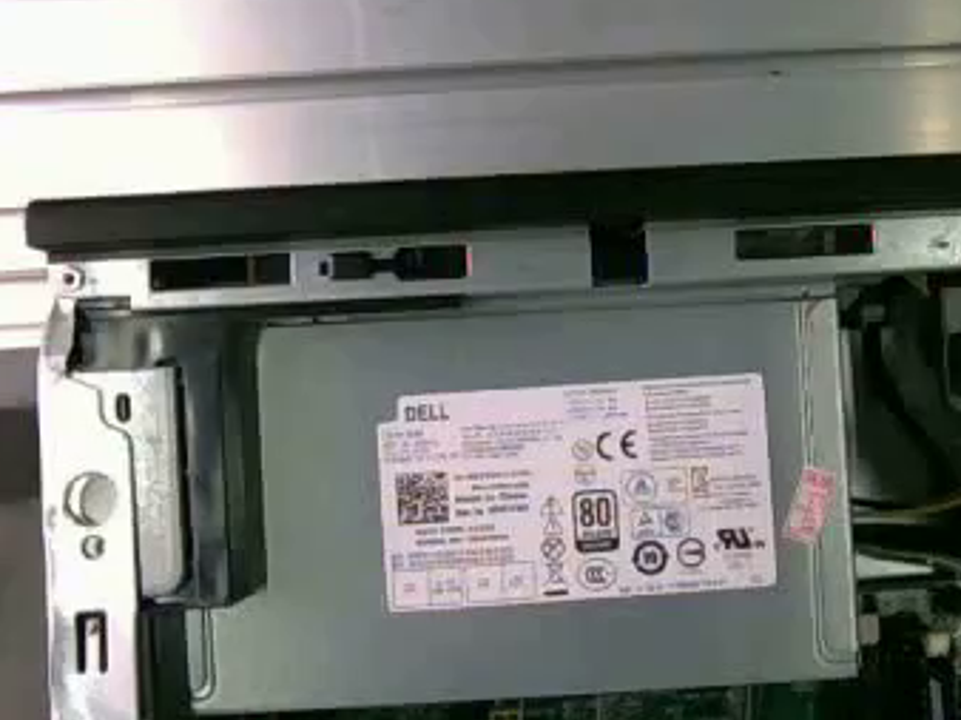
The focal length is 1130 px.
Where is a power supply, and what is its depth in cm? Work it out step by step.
Location: (533, 519)
Edges: (266, 513), (843, 482)
Span in pixels = √((843 − 266)² + (513 − 482)²) = 578 px
Real span ≈ 11.5 cm
Depth = focal length × real span ÷ span in pixels = 1130 × 11.5 ÷ 578 = 22.5 cm
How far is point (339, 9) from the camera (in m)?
0.386
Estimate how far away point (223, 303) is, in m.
0.214
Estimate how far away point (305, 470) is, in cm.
22.2
